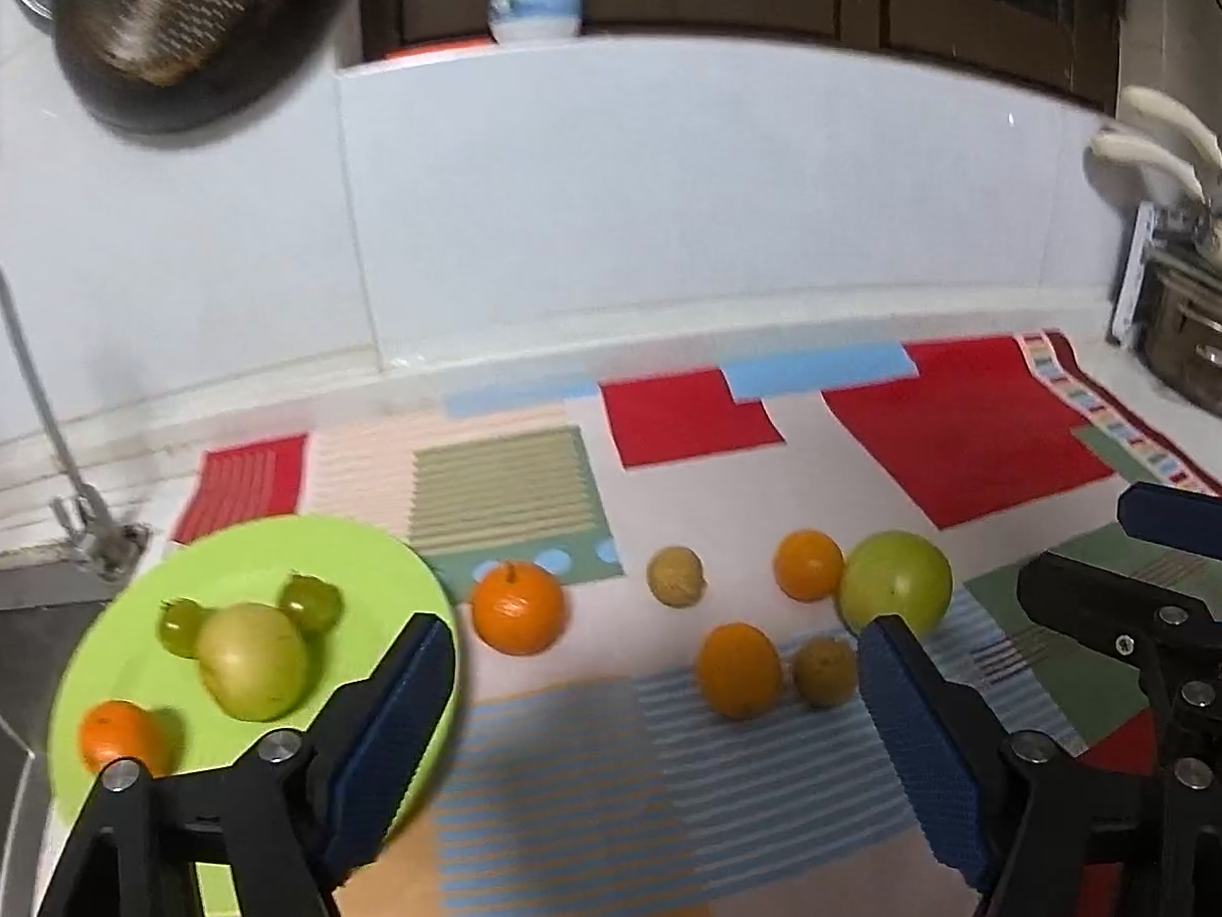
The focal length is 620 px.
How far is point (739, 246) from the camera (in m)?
0.419
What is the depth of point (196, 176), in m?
0.283
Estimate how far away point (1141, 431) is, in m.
0.393
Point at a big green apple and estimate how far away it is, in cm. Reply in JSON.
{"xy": [894, 584], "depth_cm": 23.1}
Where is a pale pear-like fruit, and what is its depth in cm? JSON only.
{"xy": [253, 662], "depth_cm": 19.3}
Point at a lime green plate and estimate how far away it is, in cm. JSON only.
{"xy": [160, 579], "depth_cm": 25.2}
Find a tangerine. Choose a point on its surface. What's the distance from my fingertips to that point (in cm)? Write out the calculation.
Where the fingertips would meet: pixel (653, 618), depth: about 13.1 cm
Tangerine: pixel (518, 606), depth: about 23.9 cm
Ahead = object depth - fingertip depth = 23.9 - 13.1 = 10.8 cm
Right of the fingertips: about -5.5 cm
Down from the fingertips: about 2.5 cm
Total distance = sqrt(ahead^2 + right^2 + down^2) = sqrt(10.8^2 + (-5.5)^2 + 2.5^2) = 12.4 cm
